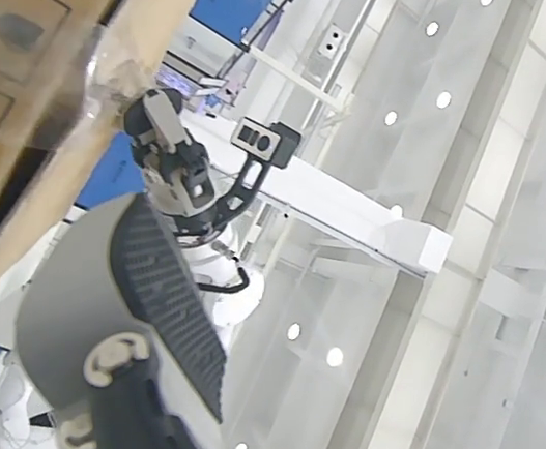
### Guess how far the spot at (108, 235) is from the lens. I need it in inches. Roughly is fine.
4 in

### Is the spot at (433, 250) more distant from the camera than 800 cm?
no

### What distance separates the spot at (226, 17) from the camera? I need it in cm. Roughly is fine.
482 cm

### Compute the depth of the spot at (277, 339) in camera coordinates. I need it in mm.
8123 mm

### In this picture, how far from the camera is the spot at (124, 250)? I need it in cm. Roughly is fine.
10 cm

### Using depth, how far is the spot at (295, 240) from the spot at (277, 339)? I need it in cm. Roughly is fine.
160 cm

